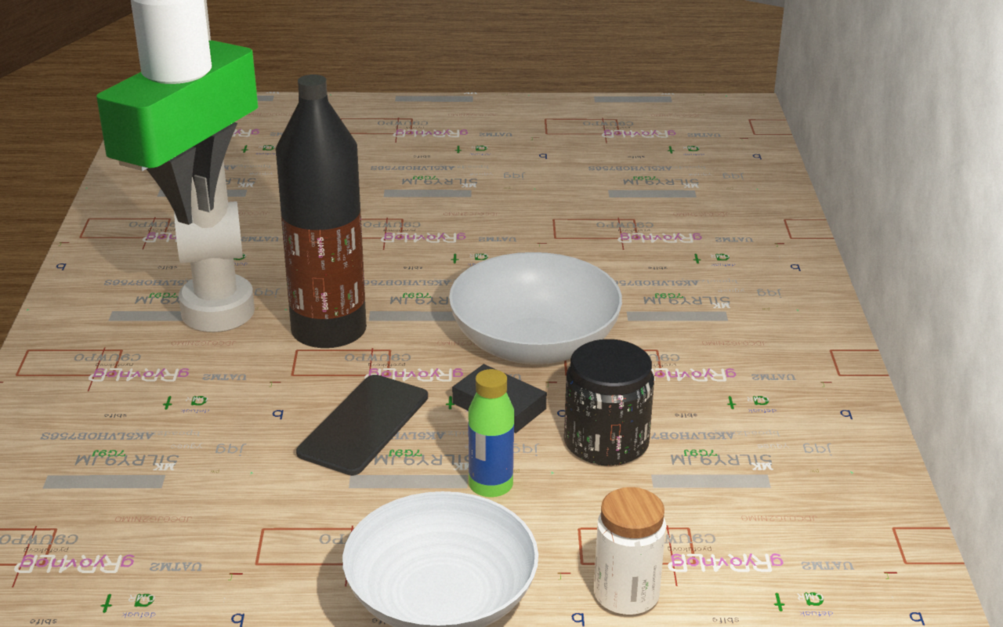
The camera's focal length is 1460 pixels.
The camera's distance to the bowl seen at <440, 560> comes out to 1.37 m.
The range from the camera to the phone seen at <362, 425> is 1.53 m.
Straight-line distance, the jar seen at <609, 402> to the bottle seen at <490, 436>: 0.13 m.
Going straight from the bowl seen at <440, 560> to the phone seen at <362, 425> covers 0.22 m.
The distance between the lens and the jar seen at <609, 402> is 1.44 m.
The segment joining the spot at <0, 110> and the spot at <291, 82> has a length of 0.84 m.
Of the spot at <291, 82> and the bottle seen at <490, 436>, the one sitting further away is the spot at <291, 82>.
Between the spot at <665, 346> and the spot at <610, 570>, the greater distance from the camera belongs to the spot at <665, 346>.
